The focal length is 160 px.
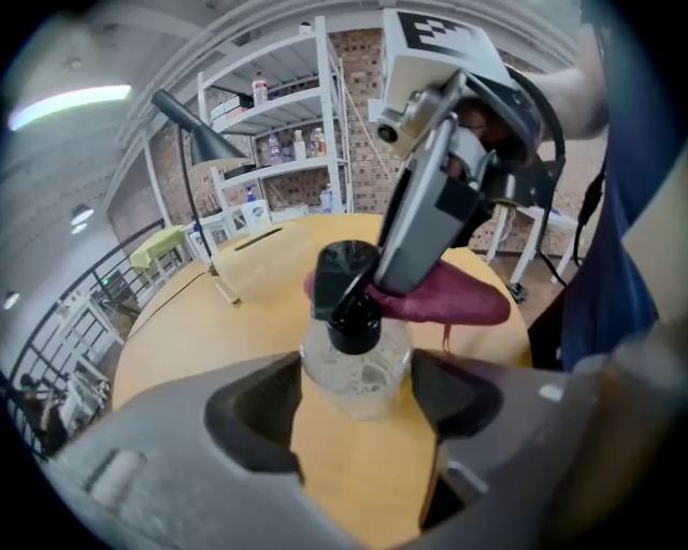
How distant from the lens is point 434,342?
0.187 m

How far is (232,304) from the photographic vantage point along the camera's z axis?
0.906ft

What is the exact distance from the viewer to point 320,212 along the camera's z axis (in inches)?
45.52

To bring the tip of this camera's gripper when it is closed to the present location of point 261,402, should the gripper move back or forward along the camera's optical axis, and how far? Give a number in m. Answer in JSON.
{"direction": "back", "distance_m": 0.072}

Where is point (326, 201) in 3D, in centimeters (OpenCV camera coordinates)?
(-16.6, -49.5, 105.6)

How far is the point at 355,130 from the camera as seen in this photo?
42.16 inches

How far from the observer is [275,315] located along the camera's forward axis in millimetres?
249

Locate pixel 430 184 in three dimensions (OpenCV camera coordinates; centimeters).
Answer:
(4.2, -4.6, 7.3)

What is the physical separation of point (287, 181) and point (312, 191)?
0.277 meters

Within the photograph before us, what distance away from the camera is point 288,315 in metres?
0.248

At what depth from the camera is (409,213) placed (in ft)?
0.275

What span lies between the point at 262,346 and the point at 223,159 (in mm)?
394

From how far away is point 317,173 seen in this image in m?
1.323

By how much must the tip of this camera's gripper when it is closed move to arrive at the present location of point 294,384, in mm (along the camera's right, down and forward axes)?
(-32, -6, -52)

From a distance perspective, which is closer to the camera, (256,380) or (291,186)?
(256,380)

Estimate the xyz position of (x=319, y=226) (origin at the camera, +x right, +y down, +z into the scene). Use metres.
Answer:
(-0.113, -0.174, 0.581)

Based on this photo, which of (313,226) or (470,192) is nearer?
(470,192)

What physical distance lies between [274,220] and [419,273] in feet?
4.246

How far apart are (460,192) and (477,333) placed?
0.207 metres

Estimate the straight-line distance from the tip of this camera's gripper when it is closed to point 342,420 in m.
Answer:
0.097

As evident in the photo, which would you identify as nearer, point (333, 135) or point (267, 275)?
point (267, 275)

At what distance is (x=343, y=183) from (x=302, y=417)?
1.517 meters

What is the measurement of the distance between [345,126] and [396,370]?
154.0 centimetres

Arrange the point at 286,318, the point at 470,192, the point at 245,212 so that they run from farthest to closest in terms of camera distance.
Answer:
the point at 245,212 > the point at 286,318 > the point at 470,192

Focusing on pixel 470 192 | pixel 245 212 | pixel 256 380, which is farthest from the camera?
pixel 245 212

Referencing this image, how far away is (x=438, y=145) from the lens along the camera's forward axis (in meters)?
0.066

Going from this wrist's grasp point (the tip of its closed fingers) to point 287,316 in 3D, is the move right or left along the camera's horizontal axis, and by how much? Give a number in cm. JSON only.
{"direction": "left", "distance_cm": 10.9}
